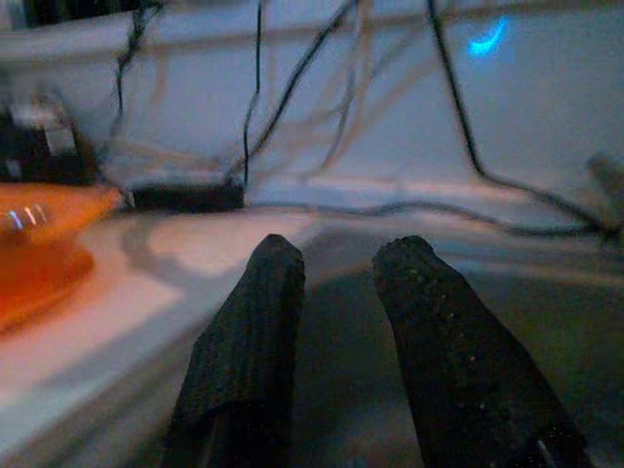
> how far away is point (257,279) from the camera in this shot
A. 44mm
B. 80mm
B. 80mm
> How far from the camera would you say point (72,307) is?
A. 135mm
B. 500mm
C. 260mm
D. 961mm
C. 260mm
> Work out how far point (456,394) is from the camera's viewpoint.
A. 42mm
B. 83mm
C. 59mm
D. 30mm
C. 59mm
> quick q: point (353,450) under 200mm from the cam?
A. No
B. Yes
A. No
